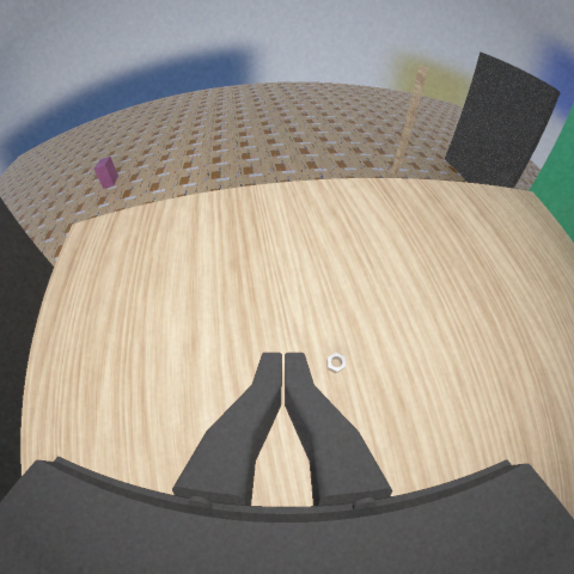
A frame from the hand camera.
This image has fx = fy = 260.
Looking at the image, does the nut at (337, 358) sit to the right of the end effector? yes
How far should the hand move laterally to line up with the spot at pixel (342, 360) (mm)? 53 mm right, roughly.
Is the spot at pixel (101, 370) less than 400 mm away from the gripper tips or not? yes
